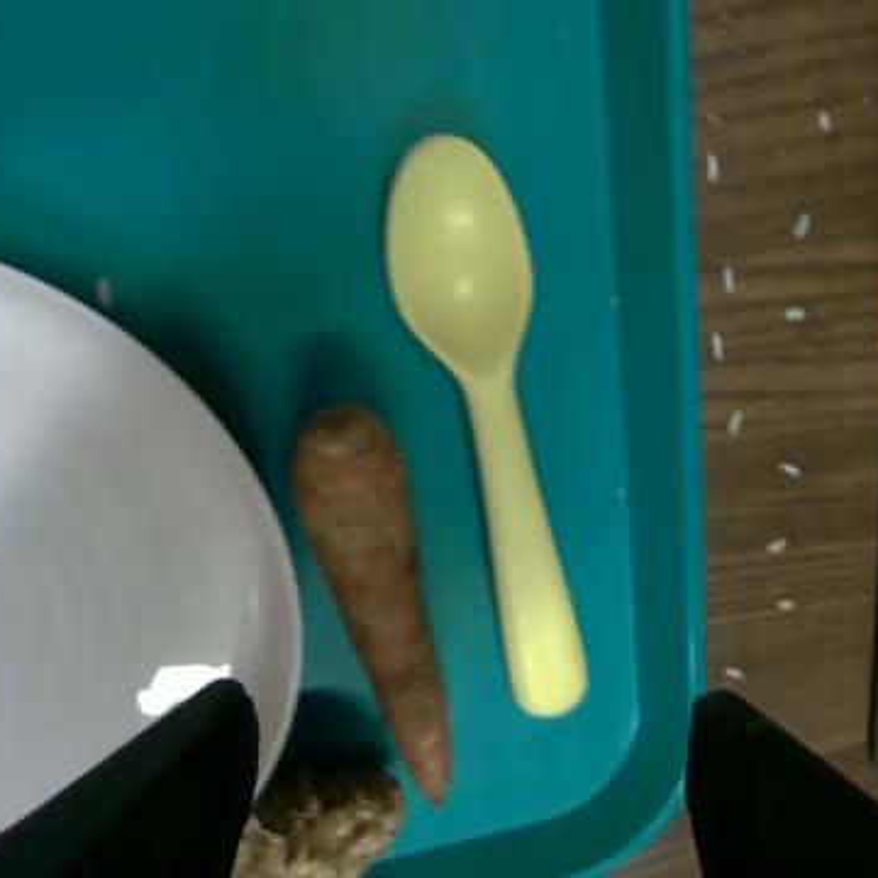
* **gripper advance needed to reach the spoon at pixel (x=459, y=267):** 0.112 m
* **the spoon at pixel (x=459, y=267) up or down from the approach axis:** up
